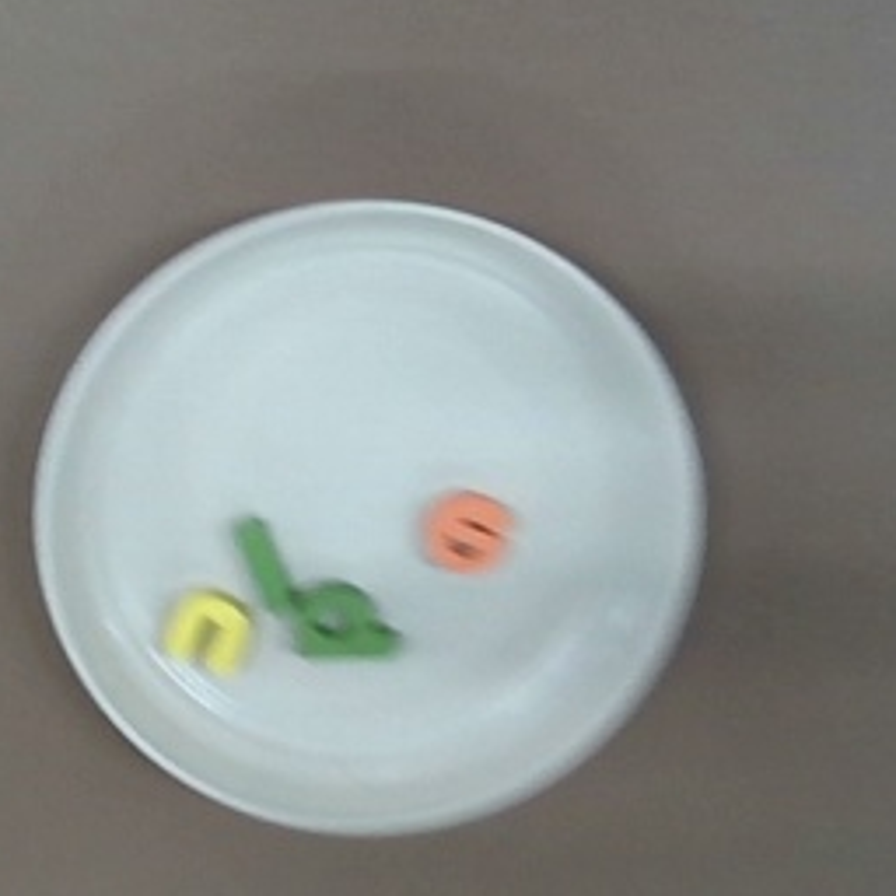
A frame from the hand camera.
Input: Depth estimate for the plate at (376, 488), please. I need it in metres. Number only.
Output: 0.426
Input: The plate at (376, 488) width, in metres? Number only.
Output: 0.200
